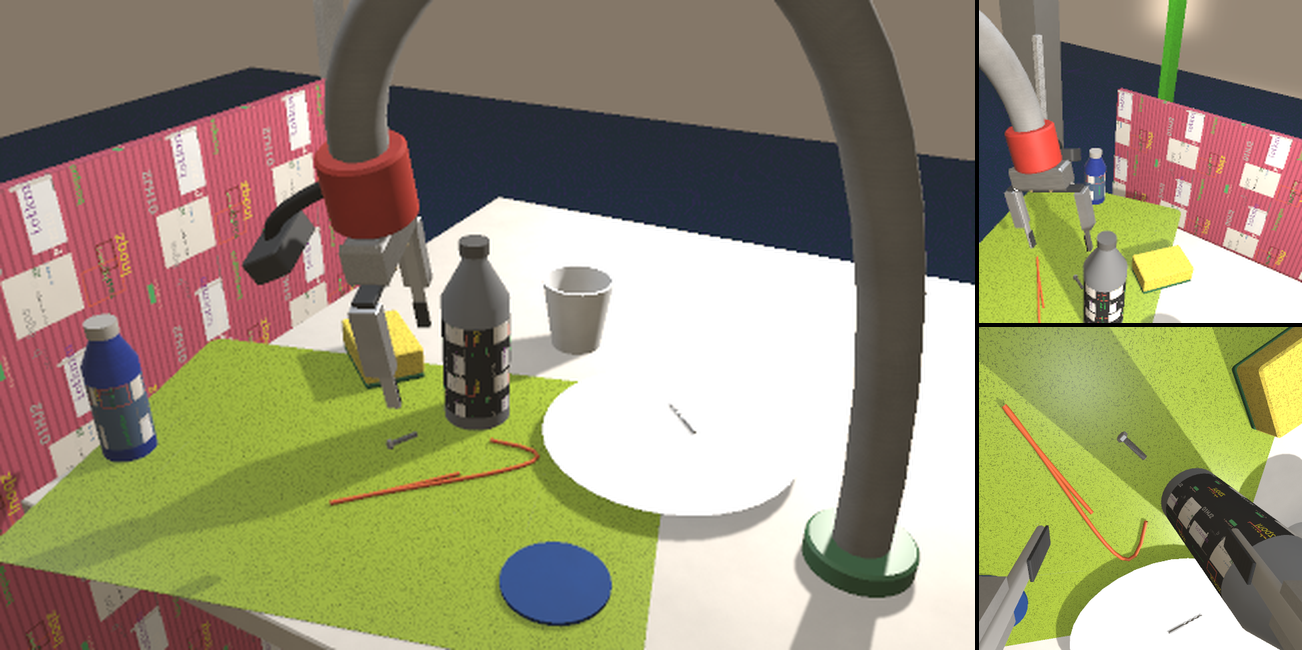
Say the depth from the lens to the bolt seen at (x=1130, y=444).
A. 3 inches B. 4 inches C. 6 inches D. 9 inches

D

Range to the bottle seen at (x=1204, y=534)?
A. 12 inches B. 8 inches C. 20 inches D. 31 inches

B

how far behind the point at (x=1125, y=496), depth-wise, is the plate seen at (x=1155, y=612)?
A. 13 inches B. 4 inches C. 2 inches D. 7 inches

B

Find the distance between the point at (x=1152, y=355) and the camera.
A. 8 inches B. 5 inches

A

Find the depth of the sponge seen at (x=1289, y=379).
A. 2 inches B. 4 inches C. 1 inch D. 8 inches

D

